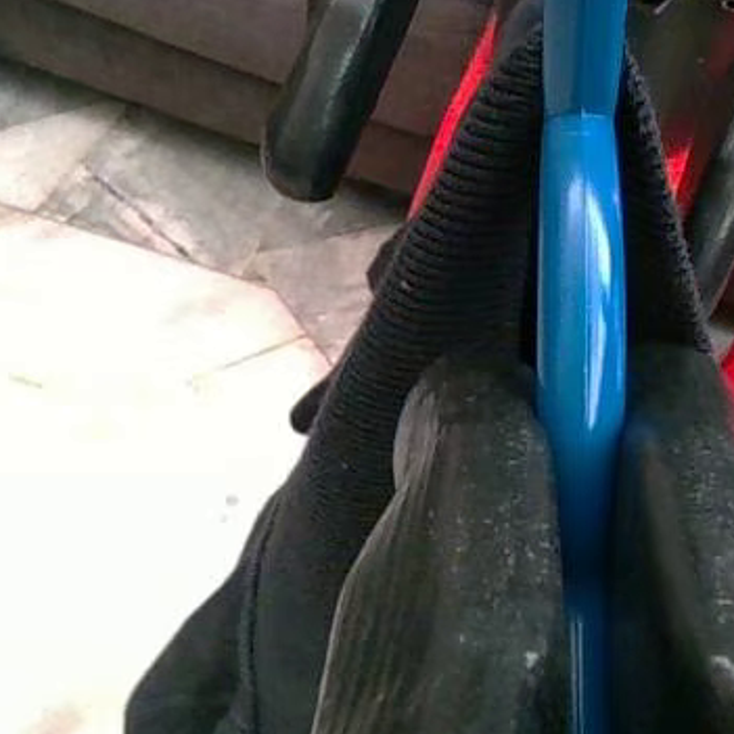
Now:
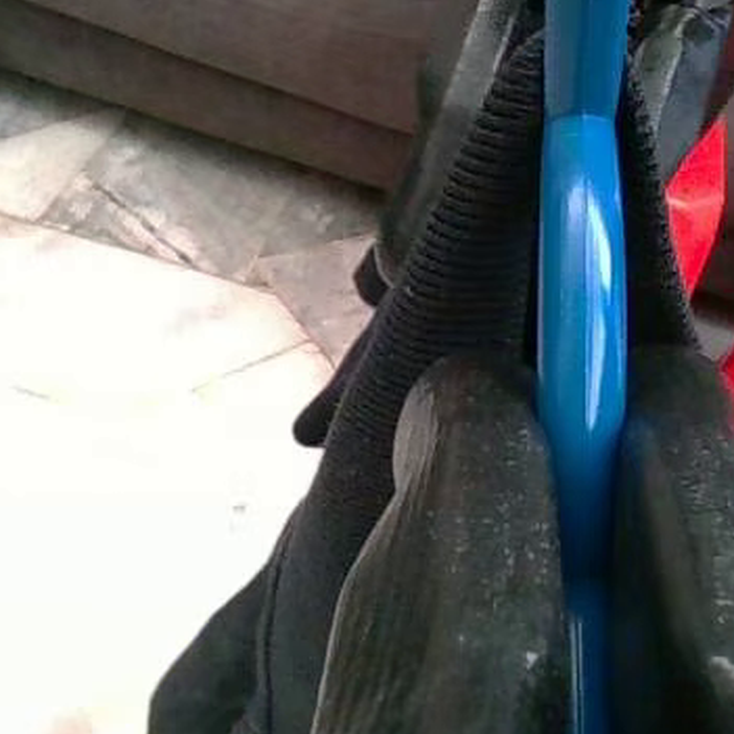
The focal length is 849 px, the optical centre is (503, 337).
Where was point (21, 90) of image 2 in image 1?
[22, 80]
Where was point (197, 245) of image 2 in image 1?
[195, 239]
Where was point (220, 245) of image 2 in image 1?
[218, 239]
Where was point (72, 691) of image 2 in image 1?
[61, 681]
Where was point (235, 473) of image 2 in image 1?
[229, 466]
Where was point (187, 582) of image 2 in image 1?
[179, 574]
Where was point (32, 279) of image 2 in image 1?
[29, 269]
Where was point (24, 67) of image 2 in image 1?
[24, 57]
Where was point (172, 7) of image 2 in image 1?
out of view
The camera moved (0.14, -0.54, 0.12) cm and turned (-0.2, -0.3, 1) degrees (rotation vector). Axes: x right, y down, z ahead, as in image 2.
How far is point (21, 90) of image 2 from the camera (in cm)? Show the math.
In image 1: (22, 80)
Lens distortion: small
Corrected for the turn = (22, 80) rotated by (0.2, 0.3, -1) degrees = (23, 86)
Parallax in y = 86 - 90 = -4 px, too small to triangulate
Estimated depth ~ 124.9 cm
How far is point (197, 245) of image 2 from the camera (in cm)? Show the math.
In image 1: (195, 239)
Lens distortion: small
Corrected for the turn = (195, 239) rotated by (0.2, 0.3, -1) degrees = (198, 242)
Parallax in y = 242 - 245 = -3 px, too small to triangulate
Estimated depth ~ 114.5 cm
